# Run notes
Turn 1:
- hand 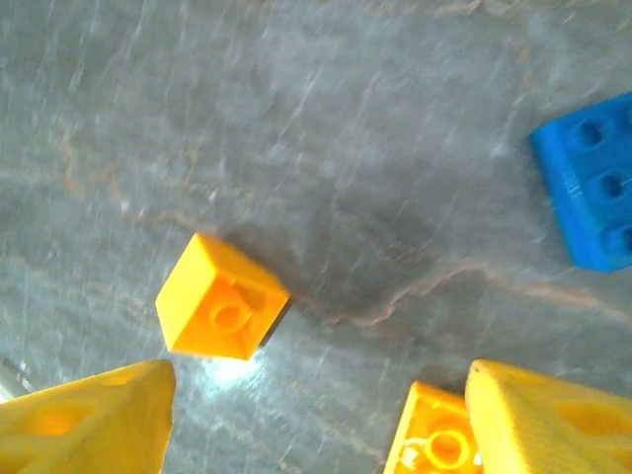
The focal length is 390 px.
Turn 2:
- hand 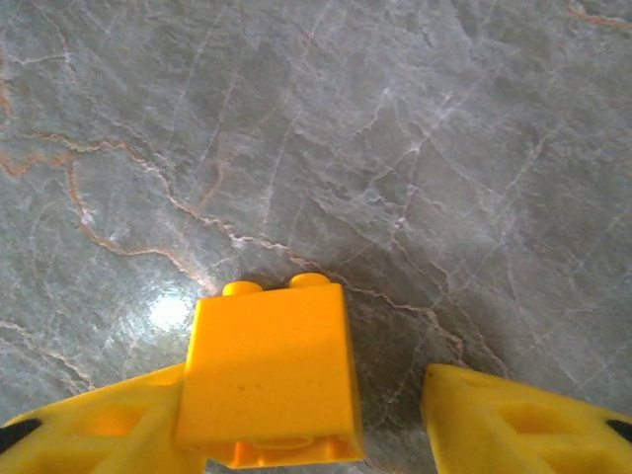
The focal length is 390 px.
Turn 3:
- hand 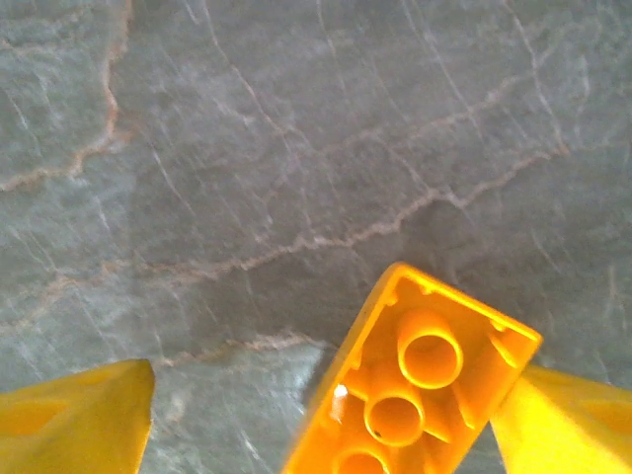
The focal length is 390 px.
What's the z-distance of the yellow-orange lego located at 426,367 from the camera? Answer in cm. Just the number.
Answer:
8.4
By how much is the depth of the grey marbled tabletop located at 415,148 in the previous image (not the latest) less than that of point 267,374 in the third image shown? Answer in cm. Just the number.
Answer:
2.1
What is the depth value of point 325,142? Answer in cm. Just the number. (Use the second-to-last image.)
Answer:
9.1
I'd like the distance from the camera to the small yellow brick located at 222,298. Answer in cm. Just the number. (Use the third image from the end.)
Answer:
13.0
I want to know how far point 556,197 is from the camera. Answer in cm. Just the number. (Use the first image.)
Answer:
12.6
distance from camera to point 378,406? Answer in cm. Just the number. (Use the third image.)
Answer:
8.7
